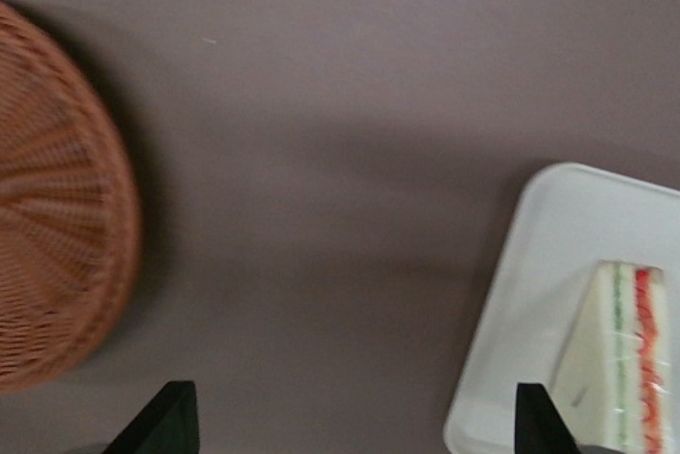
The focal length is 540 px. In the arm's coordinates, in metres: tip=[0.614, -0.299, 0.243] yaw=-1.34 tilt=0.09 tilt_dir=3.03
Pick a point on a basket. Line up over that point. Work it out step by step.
Basket: pixel (20, 195)
Spot straight below the gripper: (393, 202)
Error right in the picture ≈ -0.272 m
Error up in the picture ≈ 0.010 m
Picture right, in the arm's axes = (cos(yaw), sin(yaw)) = (cos(-1.34), sin(-1.34)) = (0.229, -0.973)
Picture up, in the arm's axes = (-sin(yaw), cos(yaw)) = (0.973, 0.229)
Move = error right × picture right + error up × picture up = -0.272 × (0.229, -0.973) + 0.010 × (0.973, 0.229) = (-0.053, 0.267) m
Goal = tip + move = (0.614, -0.299) + (-0.053, 0.267) = (0.561, -0.032) m
Distance to move = √((-0.053)² + 0.267²) = 0.272 m
Lined up to begin with (within 0.02 m)? 0.272 ≥ 0.02, so no
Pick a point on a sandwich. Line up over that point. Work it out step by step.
Sandwich: pixel (620, 355)
Spot straight below the gripper: (393, 202)
Error right in the picture ≈ 0.156 m
Error up in the picture ≈ -0.095 m
Picture right, in the arm's axes = (cos(yaw), sin(yaw)) = (cos(-1.34), sin(-1.34)) = (0.229, -0.973)
Picture up, in the arm's axes = (-sin(yaw), cos(yaw)) = (0.973, 0.229)
Move = error right × picture right + error up × picture up = 0.156 × (0.229, -0.973) + (-0.095) × (0.973, 0.229) = (-0.057, -0.174) m
Goal = tip + move = (0.614, -0.299) + (-0.057, -0.174) = (0.557, -0.473) m
Distance to move = √((-0.057)² + (-0.174)²) = 0.183 m
Lined up to begin with (within 0.02 m)? 0.183 ≥ 0.02, so no
